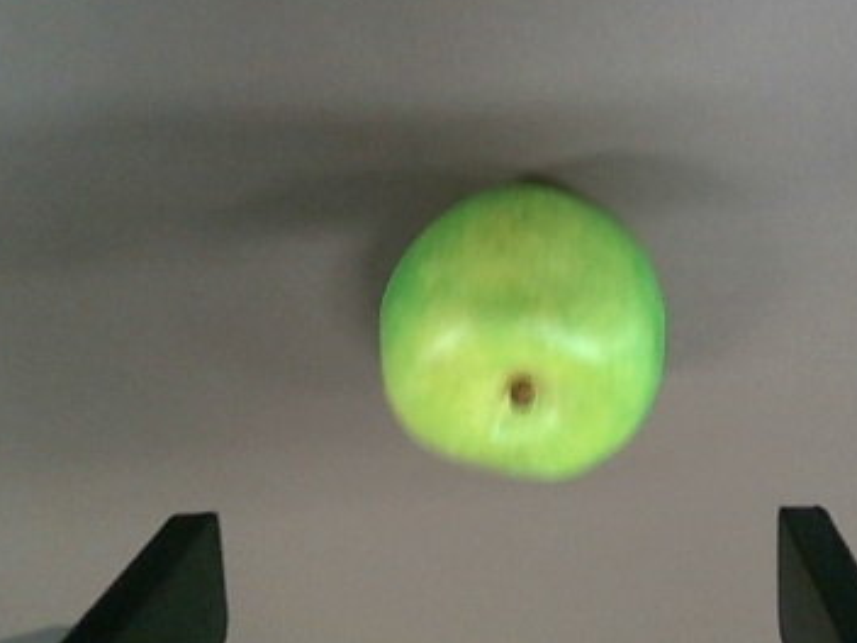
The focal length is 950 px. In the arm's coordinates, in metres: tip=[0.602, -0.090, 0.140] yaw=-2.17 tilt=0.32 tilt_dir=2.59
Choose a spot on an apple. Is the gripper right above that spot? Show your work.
Apple: pixel (522, 312)
Where the gripper would land: (511, 282)
Error right in the picture ~ 0.003 m
Error up in the picture ~ -0.006 m
Picture right, in the arm's axes = (cos(yaw), sin(yaw)) = (cos(-2.17), sin(-2.17)) = (-0.564, -0.826)
Picture up, in the arm's axes = (-sin(yaw), cos(yaw)) = (0.826, -0.564)
Move = error right * picture right + error up * picture up = 0.003 * (-0.564, -0.826) + (-0.006) * (0.826, -0.564) = (-0.007, 0.001) m
Target = tip + move = (0.602, -0.090) + (-0.007, 0.001) = (0.595, -0.089) m
Distance to move = sqrt((-0.007)**2 + 0.001**2) = 0.007 m
Lined up (within 0.02 m)? 0.007 < 0.02, so yes
